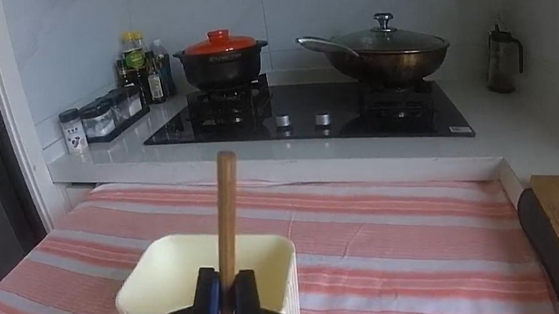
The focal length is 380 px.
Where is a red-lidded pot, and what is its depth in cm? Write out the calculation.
Pixel: (222, 62)
Edge pixels: (181, 63), (260, 55)
Span in the image = sqrt((260 - 181)^2 + (63 - 55)^2) = 79 px
Physical span: about 20.5 cm
Depth = focal length * physical span / span in the image = 380 * 20.5 / 79 = 98.6 cm
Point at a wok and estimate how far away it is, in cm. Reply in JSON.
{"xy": [385, 56], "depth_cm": 73.4}
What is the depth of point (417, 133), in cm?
71.8
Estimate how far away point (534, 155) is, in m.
0.551
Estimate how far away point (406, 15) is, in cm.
100.8
